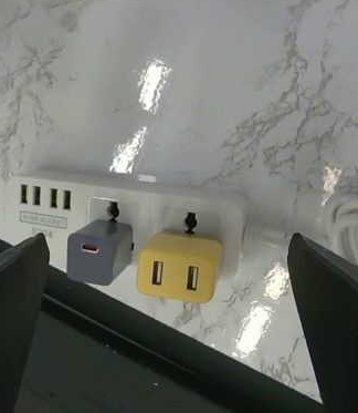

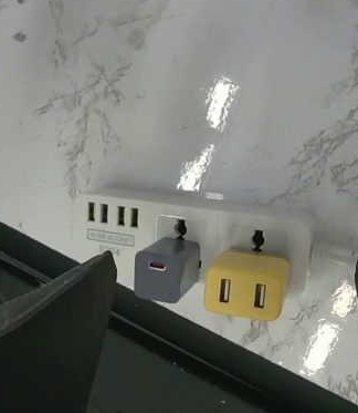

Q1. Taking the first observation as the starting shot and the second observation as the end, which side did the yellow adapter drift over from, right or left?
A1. left

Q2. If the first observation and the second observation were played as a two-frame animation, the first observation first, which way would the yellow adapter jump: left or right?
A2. right

